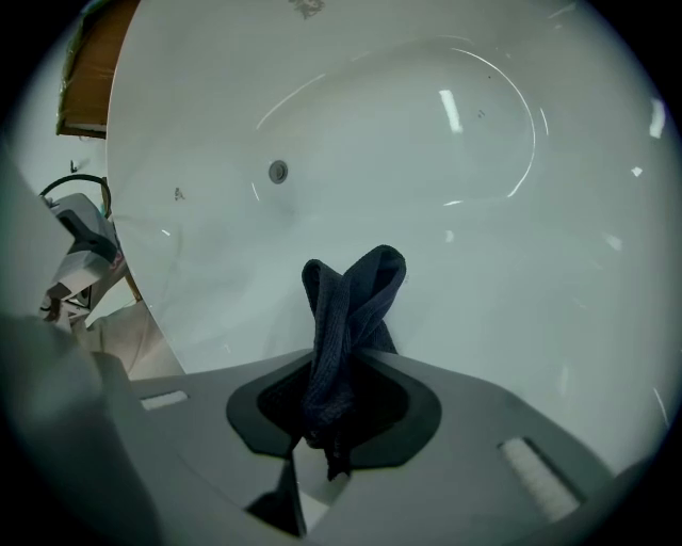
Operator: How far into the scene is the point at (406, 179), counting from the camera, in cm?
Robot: From the viewpoint of this photo, the point at (406, 179) is 30.4 cm away.
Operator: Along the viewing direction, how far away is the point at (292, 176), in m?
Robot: The z-distance from the camera to the point at (292, 176) is 0.416 m.
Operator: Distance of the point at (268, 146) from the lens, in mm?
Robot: The point at (268, 146) sits 383 mm from the camera.
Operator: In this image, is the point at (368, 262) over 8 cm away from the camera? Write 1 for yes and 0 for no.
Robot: 1
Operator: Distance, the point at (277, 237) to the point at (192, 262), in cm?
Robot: The point at (277, 237) and the point at (192, 262) sit about 25.0 cm from each other.
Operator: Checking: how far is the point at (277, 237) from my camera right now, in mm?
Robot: In this image, the depth of the point at (277, 237) is roughly 447 mm.
